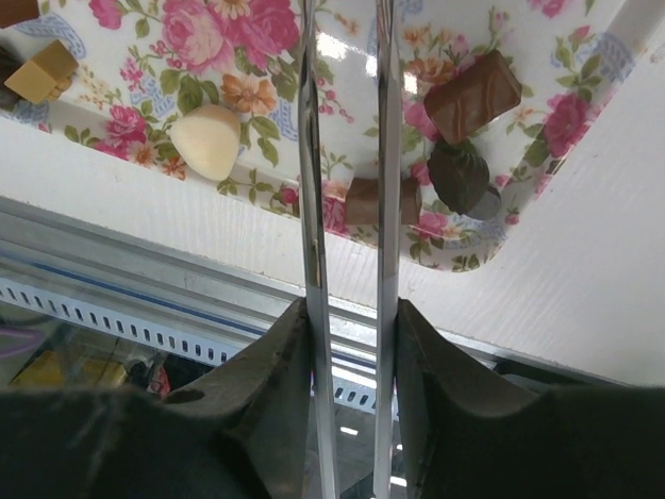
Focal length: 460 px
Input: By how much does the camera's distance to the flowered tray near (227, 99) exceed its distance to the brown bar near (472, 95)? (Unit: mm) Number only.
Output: 41
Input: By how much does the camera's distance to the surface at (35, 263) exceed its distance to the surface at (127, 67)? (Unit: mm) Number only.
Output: 129
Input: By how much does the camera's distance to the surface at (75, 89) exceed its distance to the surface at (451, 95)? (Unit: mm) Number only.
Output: 52
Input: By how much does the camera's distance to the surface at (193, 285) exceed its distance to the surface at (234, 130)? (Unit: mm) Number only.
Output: 114
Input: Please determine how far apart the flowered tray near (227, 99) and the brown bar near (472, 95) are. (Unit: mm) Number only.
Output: 111
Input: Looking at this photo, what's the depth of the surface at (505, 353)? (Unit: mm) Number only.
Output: 301
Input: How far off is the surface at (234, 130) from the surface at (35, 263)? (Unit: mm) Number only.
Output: 226
